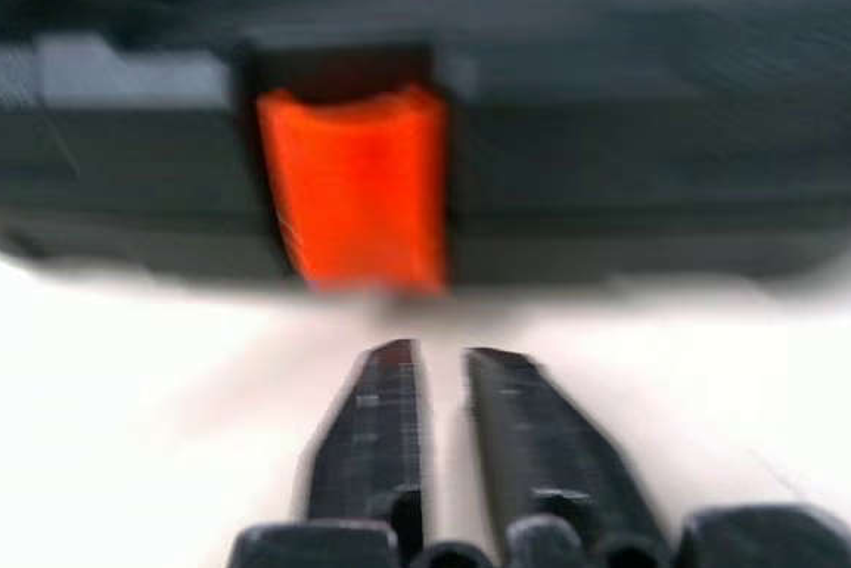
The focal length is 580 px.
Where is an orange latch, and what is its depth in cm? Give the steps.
Pixel: (353, 186)
Opposite edges: (272, 188), (446, 188)
Apparent size = 446 − 272 = 174 px
Real size ≈ 2.8 cm
Depth = focal length × real size ÷ apparent size = 580 × 2.8 ÷ 174 = 9.3 cm
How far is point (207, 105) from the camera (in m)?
0.083
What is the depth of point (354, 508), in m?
0.063
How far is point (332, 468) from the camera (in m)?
0.067
